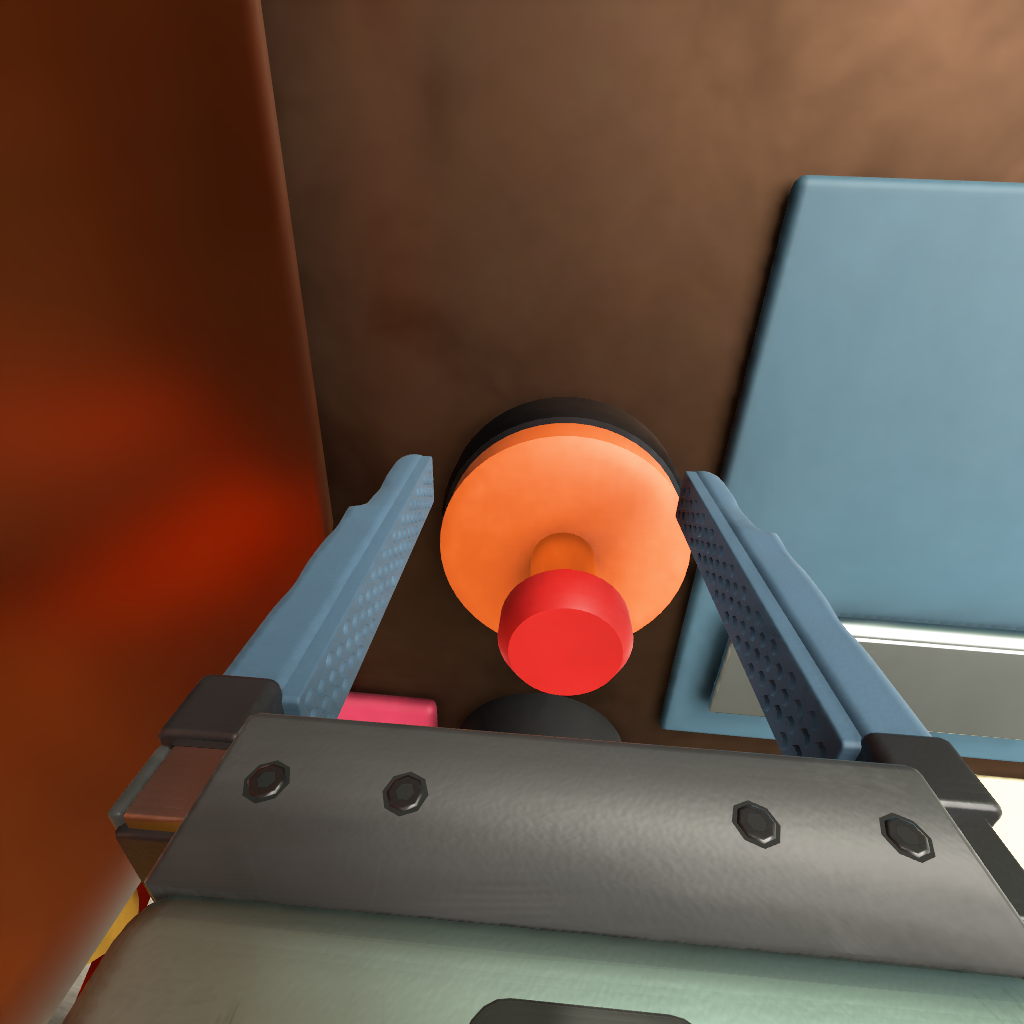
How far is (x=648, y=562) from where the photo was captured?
0.206m

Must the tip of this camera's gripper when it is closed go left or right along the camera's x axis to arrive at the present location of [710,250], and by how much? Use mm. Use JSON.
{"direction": "right", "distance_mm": 62}

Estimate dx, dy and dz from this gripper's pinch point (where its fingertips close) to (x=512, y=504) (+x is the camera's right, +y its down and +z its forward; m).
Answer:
(-0.014, 0.006, 0.031)

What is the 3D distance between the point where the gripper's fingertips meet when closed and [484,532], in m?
0.049

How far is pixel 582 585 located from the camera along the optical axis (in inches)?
6.12

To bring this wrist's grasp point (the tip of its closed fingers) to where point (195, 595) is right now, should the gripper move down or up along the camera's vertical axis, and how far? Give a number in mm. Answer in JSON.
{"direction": "down", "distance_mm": 29}

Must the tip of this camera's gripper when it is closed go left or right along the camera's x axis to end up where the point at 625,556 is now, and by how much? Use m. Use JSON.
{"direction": "right", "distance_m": 0.032}

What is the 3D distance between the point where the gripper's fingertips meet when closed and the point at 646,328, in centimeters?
8.9

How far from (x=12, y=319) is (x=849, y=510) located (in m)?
0.277

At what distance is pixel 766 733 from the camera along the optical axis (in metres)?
0.296

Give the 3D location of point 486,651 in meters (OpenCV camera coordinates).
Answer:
(-0.015, 0.081, 0.295)

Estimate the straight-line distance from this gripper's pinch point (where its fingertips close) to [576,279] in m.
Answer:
0.092

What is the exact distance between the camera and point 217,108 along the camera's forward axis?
12.1 centimetres

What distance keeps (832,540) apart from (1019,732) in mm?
161

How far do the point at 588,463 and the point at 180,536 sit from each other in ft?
0.424

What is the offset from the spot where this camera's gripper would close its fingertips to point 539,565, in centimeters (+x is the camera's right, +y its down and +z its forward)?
(-0.4, 2.8, 2.1)

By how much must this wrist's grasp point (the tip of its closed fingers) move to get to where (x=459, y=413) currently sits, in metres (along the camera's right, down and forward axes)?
(-0.038, -0.036, 0.063)

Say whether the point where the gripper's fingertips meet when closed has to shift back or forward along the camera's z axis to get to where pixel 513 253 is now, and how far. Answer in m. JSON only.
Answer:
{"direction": "forward", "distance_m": 0.032}

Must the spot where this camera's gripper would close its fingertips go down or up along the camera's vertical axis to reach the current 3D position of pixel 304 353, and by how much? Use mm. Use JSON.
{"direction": "up", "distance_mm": 49}

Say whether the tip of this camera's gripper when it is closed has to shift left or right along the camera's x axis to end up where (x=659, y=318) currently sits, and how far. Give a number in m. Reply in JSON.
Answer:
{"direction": "right", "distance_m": 0.046}
